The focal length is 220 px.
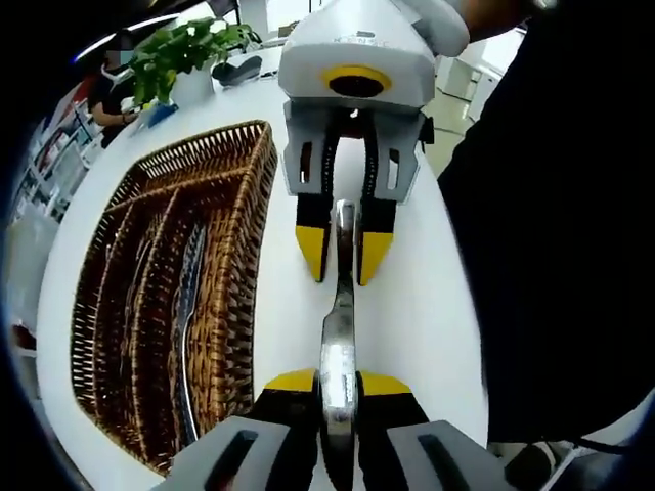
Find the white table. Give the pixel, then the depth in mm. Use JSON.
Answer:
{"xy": [430, 307], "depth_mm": 167}

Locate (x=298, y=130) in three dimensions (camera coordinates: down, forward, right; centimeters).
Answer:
(-8.3, 11.2, -2.6)

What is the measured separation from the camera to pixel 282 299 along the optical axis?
0.548ft

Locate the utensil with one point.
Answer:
[340,338]

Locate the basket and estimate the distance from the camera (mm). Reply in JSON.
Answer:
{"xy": [241, 256], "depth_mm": 146}

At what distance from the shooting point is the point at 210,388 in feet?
0.422

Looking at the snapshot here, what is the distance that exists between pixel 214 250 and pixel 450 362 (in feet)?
0.752

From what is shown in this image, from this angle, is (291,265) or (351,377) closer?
(351,377)

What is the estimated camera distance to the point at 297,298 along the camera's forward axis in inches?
6.61

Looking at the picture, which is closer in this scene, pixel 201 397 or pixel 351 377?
pixel 351 377

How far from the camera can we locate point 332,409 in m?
0.085

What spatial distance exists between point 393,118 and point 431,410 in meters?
0.207

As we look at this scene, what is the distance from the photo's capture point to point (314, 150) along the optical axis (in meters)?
0.120

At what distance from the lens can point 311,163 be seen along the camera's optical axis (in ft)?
0.407

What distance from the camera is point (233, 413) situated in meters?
0.100

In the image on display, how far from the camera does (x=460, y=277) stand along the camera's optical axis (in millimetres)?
178

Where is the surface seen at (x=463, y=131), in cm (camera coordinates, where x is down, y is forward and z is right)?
(-136.0, 162.0, 123.8)

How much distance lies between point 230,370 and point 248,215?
11.4cm

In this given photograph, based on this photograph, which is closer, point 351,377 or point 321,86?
point 321,86

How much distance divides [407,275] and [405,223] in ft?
0.179
